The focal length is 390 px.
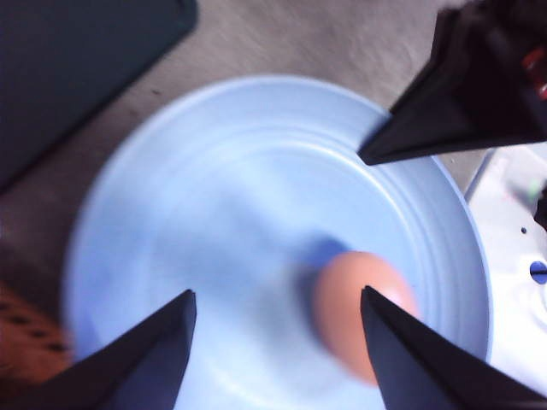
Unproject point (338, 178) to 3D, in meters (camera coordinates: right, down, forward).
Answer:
(0.032, -0.016, 0.229)

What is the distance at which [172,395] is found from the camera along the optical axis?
0.10 m

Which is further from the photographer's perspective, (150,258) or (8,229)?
(8,229)

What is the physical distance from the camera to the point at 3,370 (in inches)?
8.47

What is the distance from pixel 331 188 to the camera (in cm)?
23.0

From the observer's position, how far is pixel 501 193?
1.184ft

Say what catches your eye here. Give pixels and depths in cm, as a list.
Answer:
- egg [340,304]: 18.6 cm
- plate [213,214]: 20.4 cm

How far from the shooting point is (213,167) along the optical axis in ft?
0.67

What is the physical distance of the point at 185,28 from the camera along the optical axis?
1.067 feet

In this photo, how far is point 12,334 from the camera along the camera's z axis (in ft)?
0.64

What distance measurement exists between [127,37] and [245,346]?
0.26 metres

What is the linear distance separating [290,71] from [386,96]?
94mm

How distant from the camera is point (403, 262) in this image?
0.23m

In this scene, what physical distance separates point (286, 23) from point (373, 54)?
0.288 feet

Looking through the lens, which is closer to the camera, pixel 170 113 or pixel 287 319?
pixel 170 113

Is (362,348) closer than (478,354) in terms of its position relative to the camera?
Yes

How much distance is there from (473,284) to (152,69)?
0.908 feet

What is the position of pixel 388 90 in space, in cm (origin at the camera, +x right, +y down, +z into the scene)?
(9.7, -10.7, 36.5)
